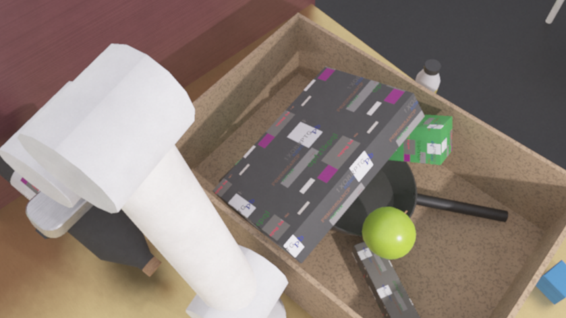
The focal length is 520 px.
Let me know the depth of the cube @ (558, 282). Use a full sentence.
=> From the viewpoint of this photo, the cube @ (558, 282) is 854 millimeters away.
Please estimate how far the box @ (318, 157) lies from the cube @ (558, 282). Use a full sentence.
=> In the real scene, the box @ (318, 157) and the cube @ (558, 282) are separated by 452 millimeters, point to point.
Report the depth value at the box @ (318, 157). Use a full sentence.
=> From where the picture was taken, the box @ (318, 157) is about 788 millimeters away.
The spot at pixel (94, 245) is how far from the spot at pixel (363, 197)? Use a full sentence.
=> Measured in 3D, the distance from the spot at pixel (363, 197) to the spot at pixel (94, 245) is 475 millimeters.
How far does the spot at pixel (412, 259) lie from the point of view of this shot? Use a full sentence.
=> The camera sees the spot at pixel (412, 259) at a depth of 925 millimeters.
